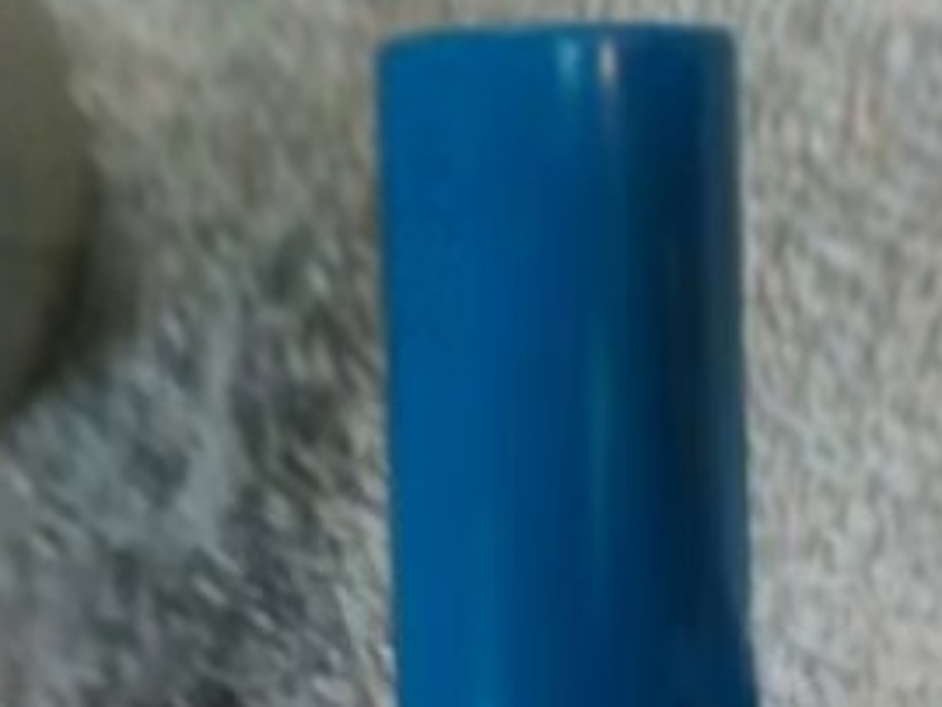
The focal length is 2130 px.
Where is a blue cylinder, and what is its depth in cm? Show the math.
Position in the image: (565, 274)
Endpoints: (396, 612), (746, 602)
Apparent size = √((746 - 396)² + (612 - 602)²) = 350 px
Actual size ≈ 1.5 cm
Depth = focal length × actual size / apparent size = 2130 × 1.5 / 350 = 9.1 cm
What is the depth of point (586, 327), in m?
0.09
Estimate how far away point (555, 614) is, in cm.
8.7
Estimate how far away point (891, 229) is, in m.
0.14
